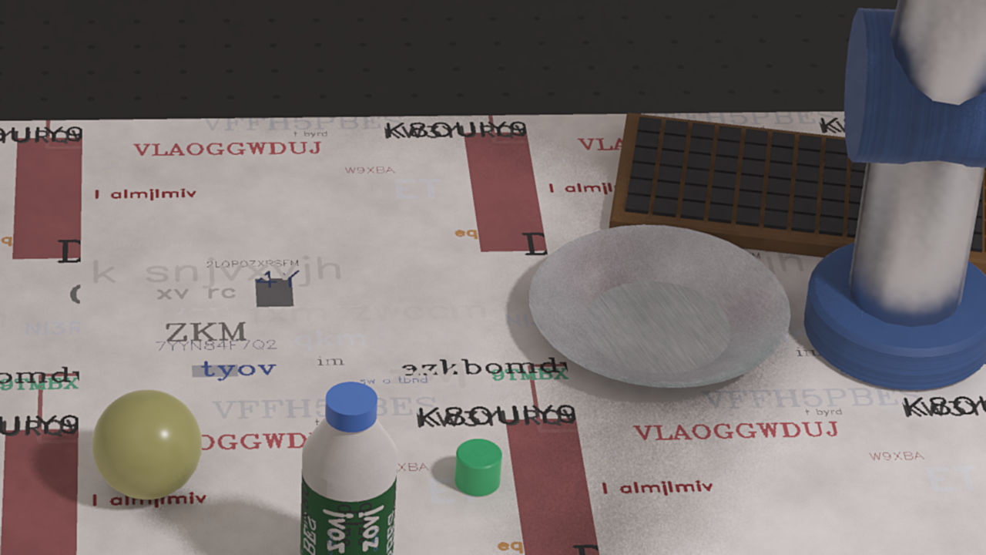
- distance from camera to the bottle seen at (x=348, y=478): 1.86 m
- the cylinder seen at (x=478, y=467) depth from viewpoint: 1.98 m
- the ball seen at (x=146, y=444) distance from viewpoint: 1.94 m
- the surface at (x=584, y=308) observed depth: 2.14 m
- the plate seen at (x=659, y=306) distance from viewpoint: 2.15 m
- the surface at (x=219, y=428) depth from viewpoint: 2.04 m
